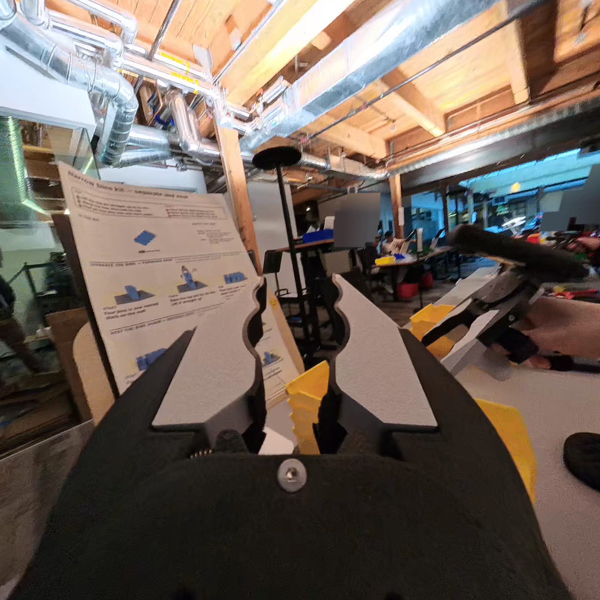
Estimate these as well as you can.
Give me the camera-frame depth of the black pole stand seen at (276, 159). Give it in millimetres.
2019 mm

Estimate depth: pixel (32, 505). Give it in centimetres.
136.0 cm

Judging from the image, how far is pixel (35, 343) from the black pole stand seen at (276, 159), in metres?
4.499 m

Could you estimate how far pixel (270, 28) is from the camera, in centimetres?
215.9 cm

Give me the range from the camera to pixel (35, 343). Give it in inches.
147.8 in

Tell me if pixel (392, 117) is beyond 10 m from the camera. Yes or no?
no

